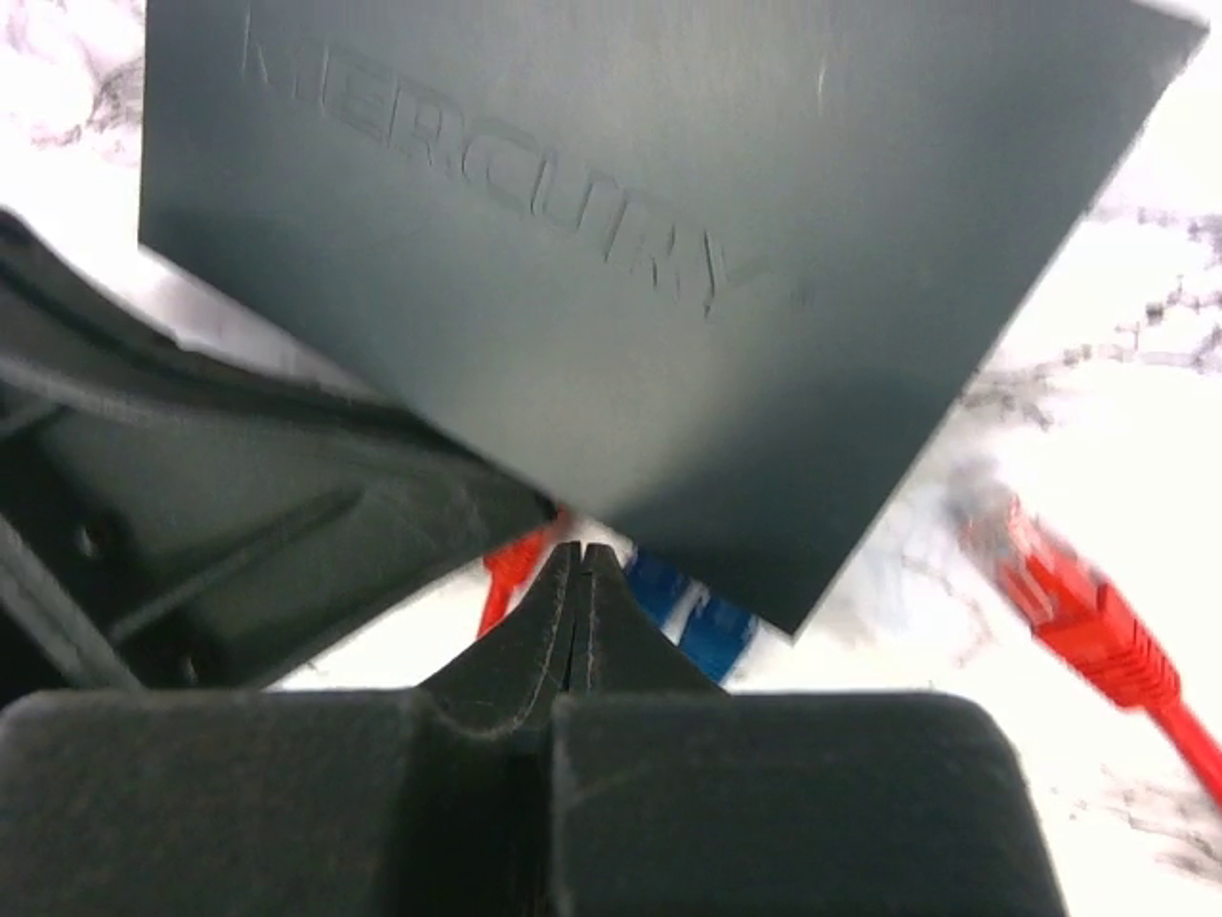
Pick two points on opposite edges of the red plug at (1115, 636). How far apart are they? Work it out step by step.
True size ≈ 1.3 cm
Opposite edges: (1081, 674), (1134, 616)
Apparent size = √((1134 − 1081)² + (674 − 616)²) = 79 px
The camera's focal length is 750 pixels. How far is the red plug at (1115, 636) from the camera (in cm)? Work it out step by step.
Depth = focal length × true size ÷ apparent size = 750 × 1.3 ÷ 79 = 12.3 cm
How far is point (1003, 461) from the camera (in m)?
0.128
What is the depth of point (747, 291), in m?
0.109
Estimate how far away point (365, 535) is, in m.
0.139
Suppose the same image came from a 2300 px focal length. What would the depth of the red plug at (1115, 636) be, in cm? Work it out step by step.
Depth = focal length × true size ÷ apparent size = 2300 × 1.3 ÷ 79 = 37.8 cm
